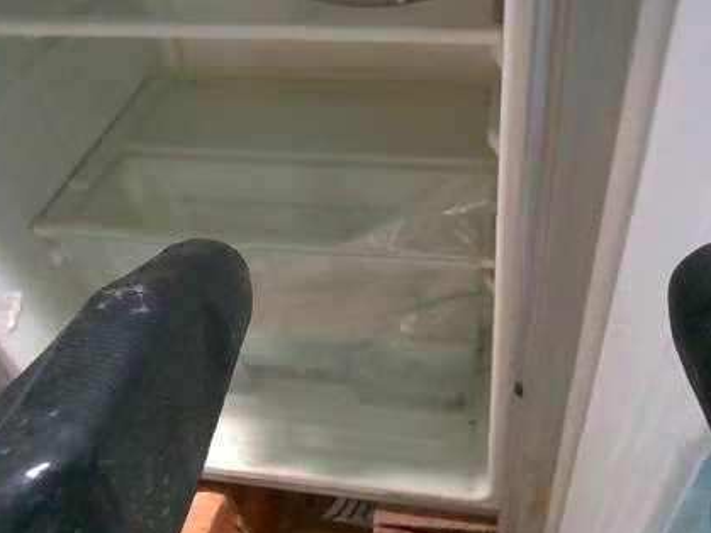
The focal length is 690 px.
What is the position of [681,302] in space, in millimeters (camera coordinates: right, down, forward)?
(46, 5, 94)

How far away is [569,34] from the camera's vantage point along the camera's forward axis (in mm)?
234

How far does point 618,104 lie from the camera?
237 mm

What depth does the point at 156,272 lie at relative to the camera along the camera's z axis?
0.277 feet

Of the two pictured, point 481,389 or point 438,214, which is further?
point 481,389

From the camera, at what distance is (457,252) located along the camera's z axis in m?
0.496

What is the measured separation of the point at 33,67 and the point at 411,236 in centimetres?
32.7

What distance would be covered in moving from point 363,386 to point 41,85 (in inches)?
15.11

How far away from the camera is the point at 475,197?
18.29 inches

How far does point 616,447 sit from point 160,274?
0.310 m

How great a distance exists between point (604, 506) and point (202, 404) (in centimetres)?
34.8

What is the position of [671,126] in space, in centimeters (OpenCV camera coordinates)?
(10.2, -4.5, 21.4)

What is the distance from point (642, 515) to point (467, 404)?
0.342 metres

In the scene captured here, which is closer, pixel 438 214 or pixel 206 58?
pixel 438 214

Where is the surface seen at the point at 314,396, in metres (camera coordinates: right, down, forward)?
(-0.039, 0.129, 0.707)

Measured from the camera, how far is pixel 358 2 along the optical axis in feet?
1.313

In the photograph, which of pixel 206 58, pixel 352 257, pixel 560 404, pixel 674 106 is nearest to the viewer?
pixel 674 106

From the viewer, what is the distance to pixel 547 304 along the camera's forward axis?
341 mm

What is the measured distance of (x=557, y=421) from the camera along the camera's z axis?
40.8 cm

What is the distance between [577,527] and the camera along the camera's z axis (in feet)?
1.441

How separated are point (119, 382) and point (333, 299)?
1.690 ft

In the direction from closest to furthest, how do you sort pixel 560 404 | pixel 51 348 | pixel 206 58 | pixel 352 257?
pixel 51 348 → pixel 560 404 → pixel 352 257 → pixel 206 58

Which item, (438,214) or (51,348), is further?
(438,214)
